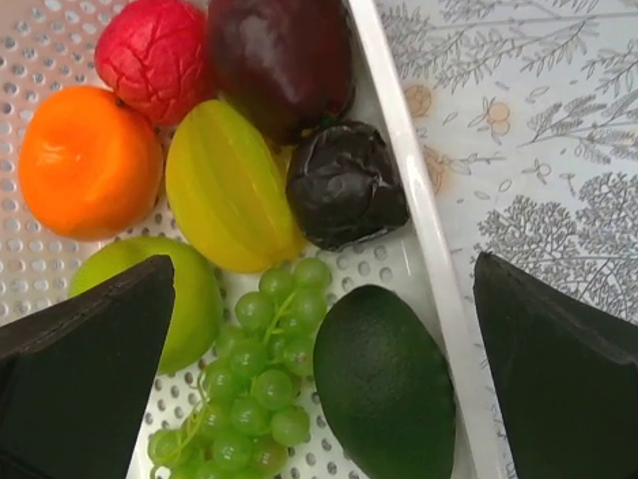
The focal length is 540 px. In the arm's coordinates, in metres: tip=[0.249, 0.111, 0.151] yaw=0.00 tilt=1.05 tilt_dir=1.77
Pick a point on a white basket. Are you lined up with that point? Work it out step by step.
White basket: pixel (21, 45)
Going straight down, the gripper lands at: (410, 270)
Gap right in the image: about -0.187 m
Gap up in the image: about 0.114 m
Image right, in the arm's axes = (cos(yaw), sin(yaw)) = (cos(0.00), sin(0.00)) = (1.000, 0.000)
Image up, in the arm's axes = (-sin(yaw), cos(yaw)) = (0.000, 1.000)
Move = gap right * image right + gap up * image up = -0.187 * (1.000, 0.000) + 0.114 * (0.000, 1.000) = (-0.187, 0.114) m
Target = tip + move = (0.249, 0.111) + (-0.187, 0.114) = (0.062, 0.225) m
Length of the move = sqrt((-0.187)^2 + 0.114^2) = 0.219 m
Lined up (within 0.02 m)? 0.219 >= 0.02, so no
